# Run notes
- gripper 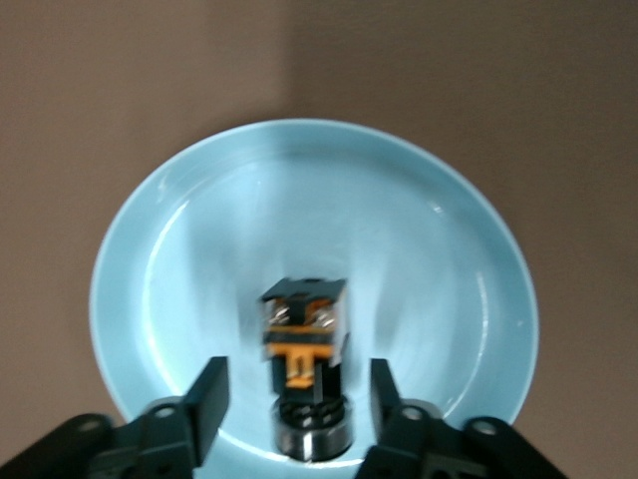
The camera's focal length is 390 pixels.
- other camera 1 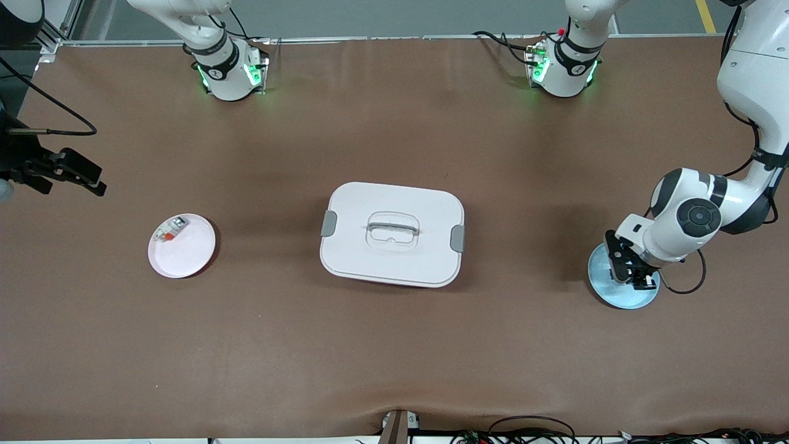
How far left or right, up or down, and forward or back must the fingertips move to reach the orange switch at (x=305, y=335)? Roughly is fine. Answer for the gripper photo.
0 cm right / 3 cm up / 2 cm back

